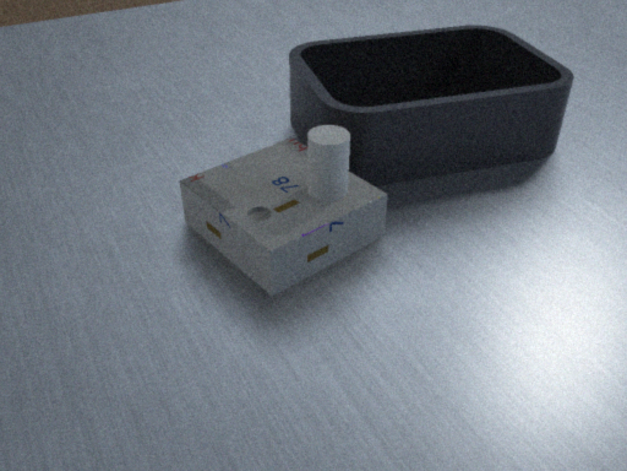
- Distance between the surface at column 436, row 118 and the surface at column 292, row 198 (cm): 11.2
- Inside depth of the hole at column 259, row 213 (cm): 0.3
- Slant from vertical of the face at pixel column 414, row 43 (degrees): 0
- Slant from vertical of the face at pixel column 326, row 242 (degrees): 0
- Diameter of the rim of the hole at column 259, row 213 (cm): 1.3
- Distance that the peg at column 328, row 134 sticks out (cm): 3.4
